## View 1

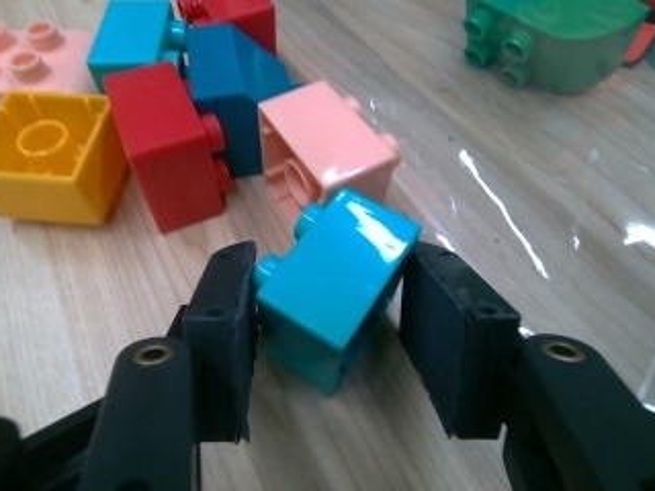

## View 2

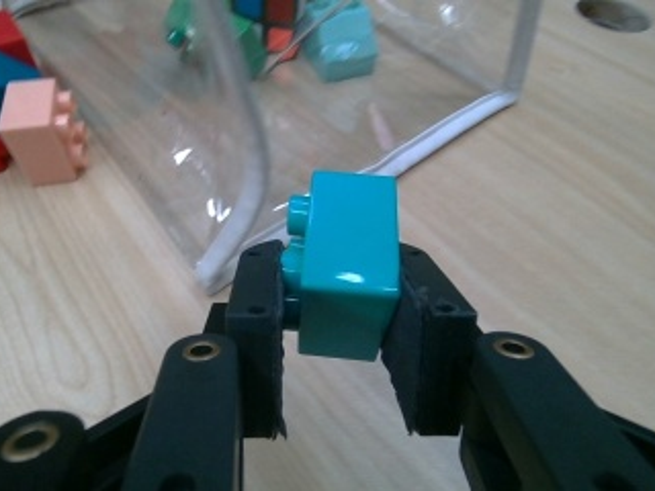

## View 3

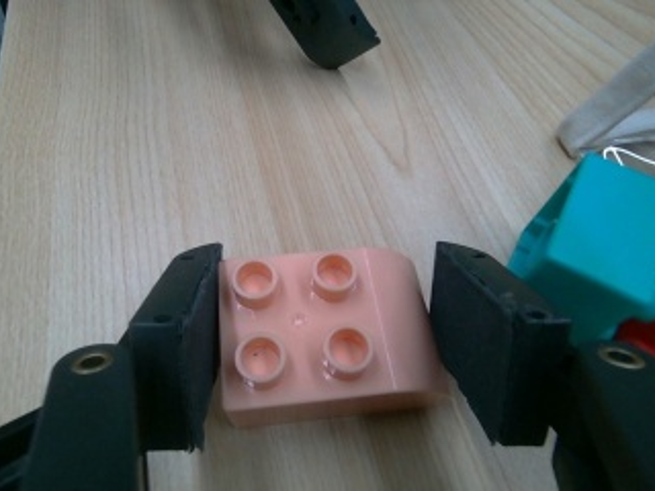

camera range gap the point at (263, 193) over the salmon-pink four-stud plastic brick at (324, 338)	1.9 in
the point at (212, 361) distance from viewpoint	3.1 in
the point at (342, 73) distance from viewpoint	6.3 in
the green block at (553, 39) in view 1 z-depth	5.4 in
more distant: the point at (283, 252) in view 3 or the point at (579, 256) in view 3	the point at (283, 252) in view 3
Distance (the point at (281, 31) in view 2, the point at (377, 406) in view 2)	7.9 in
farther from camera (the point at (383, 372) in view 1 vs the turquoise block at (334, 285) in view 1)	the point at (383, 372) in view 1
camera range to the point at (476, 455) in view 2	2.8 in
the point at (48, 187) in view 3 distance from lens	5.0 in
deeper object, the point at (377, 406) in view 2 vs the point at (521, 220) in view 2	the point at (521, 220) in view 2
